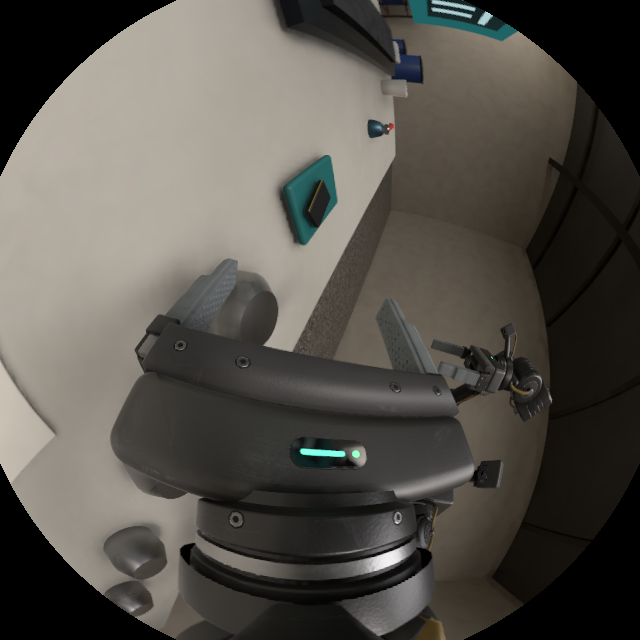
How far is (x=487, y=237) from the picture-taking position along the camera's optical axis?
5.113m

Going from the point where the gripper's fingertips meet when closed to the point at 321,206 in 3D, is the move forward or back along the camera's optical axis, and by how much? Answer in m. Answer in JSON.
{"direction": "forward", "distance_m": 0.118}

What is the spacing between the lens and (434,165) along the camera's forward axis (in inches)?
170.18

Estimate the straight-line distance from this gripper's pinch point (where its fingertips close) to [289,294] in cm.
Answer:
18.5

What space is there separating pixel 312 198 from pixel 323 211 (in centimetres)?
3.5

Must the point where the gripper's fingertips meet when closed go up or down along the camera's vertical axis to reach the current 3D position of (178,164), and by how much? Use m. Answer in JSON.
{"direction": "up", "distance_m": 0.098}

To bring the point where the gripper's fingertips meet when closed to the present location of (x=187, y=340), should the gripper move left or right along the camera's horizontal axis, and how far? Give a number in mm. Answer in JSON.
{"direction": "left", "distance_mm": 35}

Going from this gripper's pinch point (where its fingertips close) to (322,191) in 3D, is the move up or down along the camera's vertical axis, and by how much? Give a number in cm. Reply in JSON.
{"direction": "up", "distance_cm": 15.8}

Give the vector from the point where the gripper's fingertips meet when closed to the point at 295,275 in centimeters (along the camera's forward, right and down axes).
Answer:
(17.9, -3.3, -4.9)

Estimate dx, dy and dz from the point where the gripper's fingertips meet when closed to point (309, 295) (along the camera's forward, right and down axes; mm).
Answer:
(249, -14, -25)

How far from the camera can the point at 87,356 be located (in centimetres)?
8.0

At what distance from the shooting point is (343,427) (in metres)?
0.050

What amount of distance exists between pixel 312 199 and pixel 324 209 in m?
0.037

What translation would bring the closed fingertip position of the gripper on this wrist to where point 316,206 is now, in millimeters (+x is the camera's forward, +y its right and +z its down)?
(106, 1, -131)

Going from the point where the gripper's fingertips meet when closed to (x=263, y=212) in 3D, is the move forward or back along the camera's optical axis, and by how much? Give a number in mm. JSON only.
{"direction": "forward", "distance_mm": 67}

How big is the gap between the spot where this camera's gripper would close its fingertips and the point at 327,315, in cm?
287.5

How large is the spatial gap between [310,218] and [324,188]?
0.054 metres

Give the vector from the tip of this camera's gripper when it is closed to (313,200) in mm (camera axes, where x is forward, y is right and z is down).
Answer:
(96, -2, -135)

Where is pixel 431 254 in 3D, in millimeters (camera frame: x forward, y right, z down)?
(5036, 3049, -1791)

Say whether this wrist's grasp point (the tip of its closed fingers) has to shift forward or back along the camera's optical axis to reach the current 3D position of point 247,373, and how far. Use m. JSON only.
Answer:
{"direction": "back", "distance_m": 0.096}
